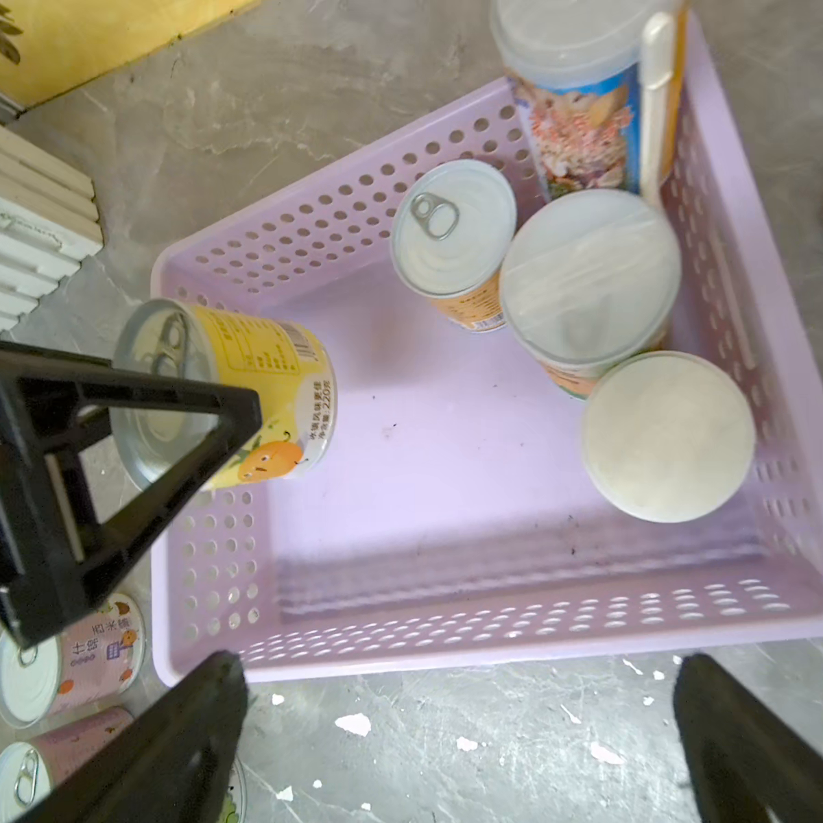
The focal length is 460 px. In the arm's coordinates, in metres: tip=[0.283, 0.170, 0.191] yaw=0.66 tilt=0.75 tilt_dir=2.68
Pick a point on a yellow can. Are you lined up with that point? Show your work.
Yellow can: pixel (265, 355)
Spot straight below the gripper: (572, 573)
Gap right in the image ≈ -0.107 m
Gap up in the image ≈ 0.092 m
Image right, in the arm's axes = (cos(yaw), sin(yaw)) = (cos(0.66), sin(0.66)) = (0.790, 0.613)
Image up, in the arm's axes = (-sin(yaw), cos(yaw)) = (-0.613, 0.790)
Move = gap right × image right + gap up × image up = -0.107 × (0.790, 0.613) + 0.092 × (-0.613, 0.790) = (-0.141, 0.007) m
New position = tip + move = (0.283, 0.170) + (-0.141, 0.007) = (0.142, 0.177) m
Distance to move = √((-0.141)² + 0.007²) = 0.141 m
Lined up (within 0.02 m)? 0.141 ≥ 0.02, so no
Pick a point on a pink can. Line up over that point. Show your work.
Pink can: pixel (82, 666)
Spot straight below the gripper: (572, 573)
Gap right in the image ≈ -0.342 m
Gap up in the image ≈ -0.074 m
Image right, in the arm's axes = (cos(yaw), sin(yaw)) = (cos(0.66), sin(0.66)) = (0.790, 0.613)
Image up, in the arm's axes = (-sin(yaw), cos(yaw)) = (-0.613, 0.790)
Move = gap right × image right + gap up × image up = -0.342 × (0.790, 0.613) + (-0.074) × (-0.613, 0.790) = (-0.225, -0.268) m
New position = tip + move = (0.283, 0.170) + (-0.225, -0.268) = (0.058, -0.098) m
Distance to move = √((-0.225)² + (-0.268)²) = 0.350 m
Lined up already (within 0.02 m)? 0.350 ≥ 0.02, so no
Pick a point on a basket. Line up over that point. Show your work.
Basket: pixel (444, 550)
Spot straight below the gripper: (572, 573)
Gap right in the image ≈ -0.079 m
Gap up in the image ≈ 0.009 m
Image right, in the arm's axes = (cos(yaw), sin(yaw)) = (cos(0.66), sin(0.66)) = (0.790, 0.613)
Image up, in the arm's axes = (-sin(yaw), cos(yaw)) = (-0.613, 0.790)
Move = gap right × image right + gap up × image up = -0.079 × (0.790, 0.613) + 0.009 × (-0.613, 0.790) = (-0.068, -0.041) m
New position = tip + move = (0.283, 0.170) + (-0.068, -0.041) = (0.215, 0.129) m
Distance to move = √((-0.068)² + (-0.041)²) = 0.079 m
Lined up already (within 0.02 m)? 0.079 ≥ 0.02, so no
